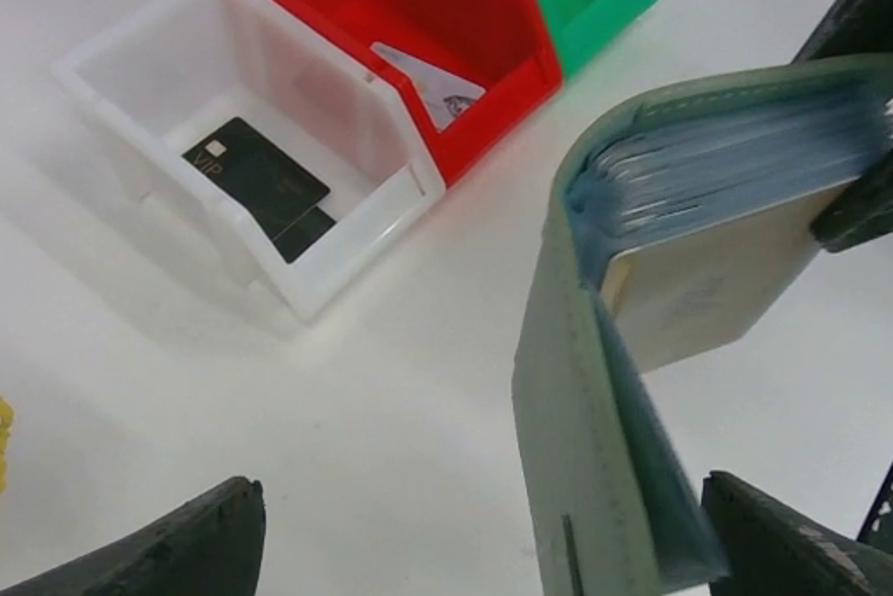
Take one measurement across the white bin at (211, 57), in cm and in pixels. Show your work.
True span ≈ 18.6 cm
Edge pixels: (117, 26), (389, 243)
Span in the image = √((389 - 117)² + (243 - 26)²) = 348 px
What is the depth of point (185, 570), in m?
0.11
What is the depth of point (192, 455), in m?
0.40
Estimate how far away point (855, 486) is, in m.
0.43
